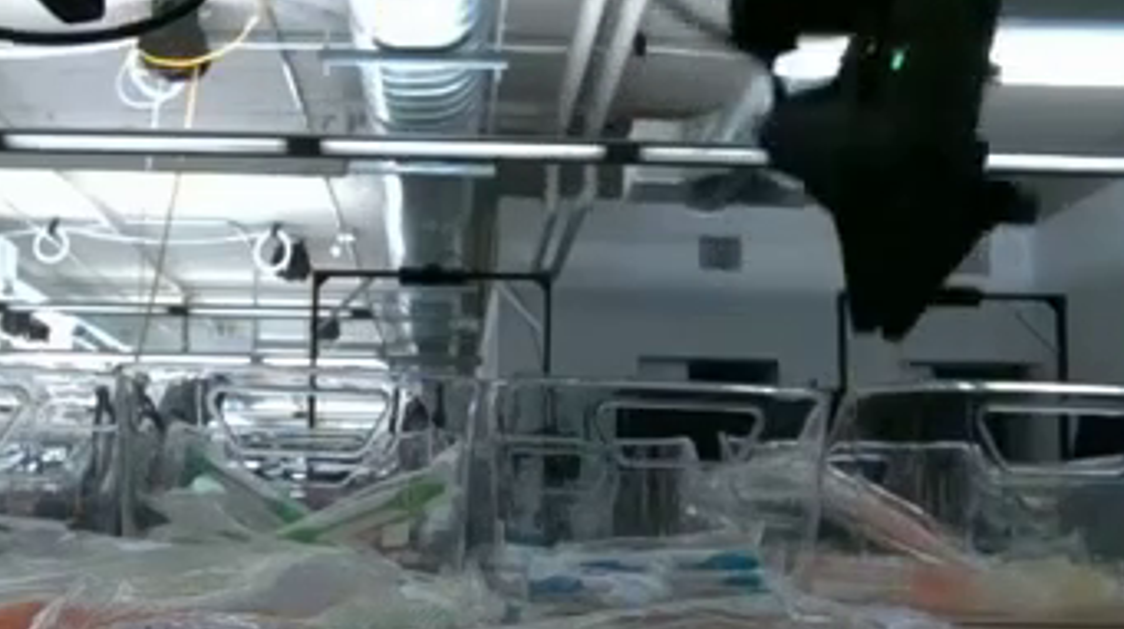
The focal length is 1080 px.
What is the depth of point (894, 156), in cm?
49.1
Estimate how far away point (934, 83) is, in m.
0.523
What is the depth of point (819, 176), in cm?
61.2
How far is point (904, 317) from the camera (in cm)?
56.1
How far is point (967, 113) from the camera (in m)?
0.527
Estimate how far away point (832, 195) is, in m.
0.535
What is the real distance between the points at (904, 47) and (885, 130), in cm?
7.7
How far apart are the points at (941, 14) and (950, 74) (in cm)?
2.9
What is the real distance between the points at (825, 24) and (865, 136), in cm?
12.5
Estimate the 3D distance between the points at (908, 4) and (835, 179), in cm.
9.2
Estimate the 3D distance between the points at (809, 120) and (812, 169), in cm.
11.6
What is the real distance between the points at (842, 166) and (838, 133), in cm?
5.1
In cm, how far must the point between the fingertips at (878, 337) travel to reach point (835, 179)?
8.7
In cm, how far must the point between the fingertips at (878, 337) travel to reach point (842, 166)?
9.2
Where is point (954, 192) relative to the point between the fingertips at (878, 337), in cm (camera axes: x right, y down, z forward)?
4.7, -7.9, 1.5
